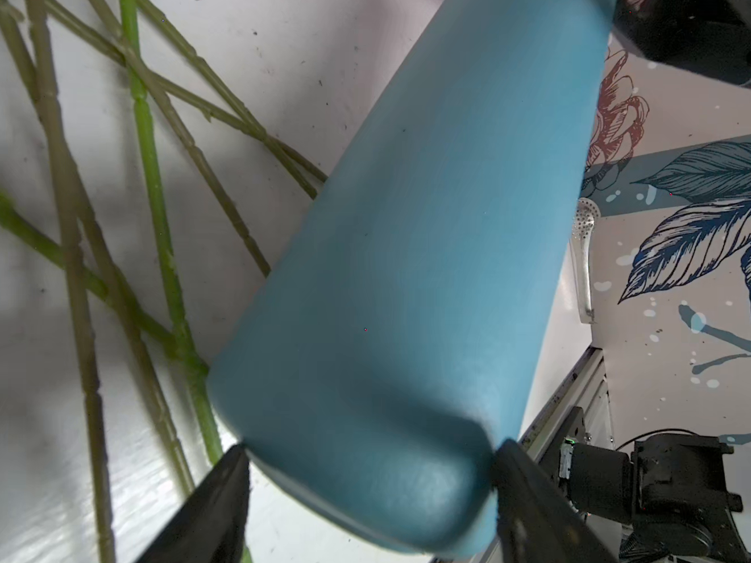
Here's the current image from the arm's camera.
[request] How much should the claw move across and up or down to aim at the matte blue cylindrical vase at (369, 379)?
[reply] Approximately 0.001 metres right and 0.021 metres up.
